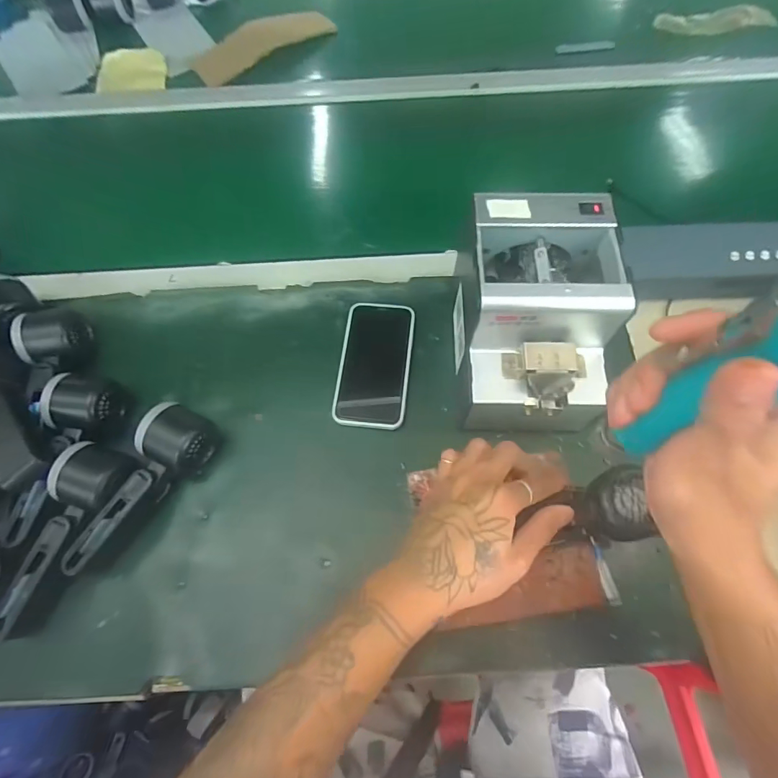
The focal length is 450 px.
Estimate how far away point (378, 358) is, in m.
0.482
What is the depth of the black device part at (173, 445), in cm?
43.4
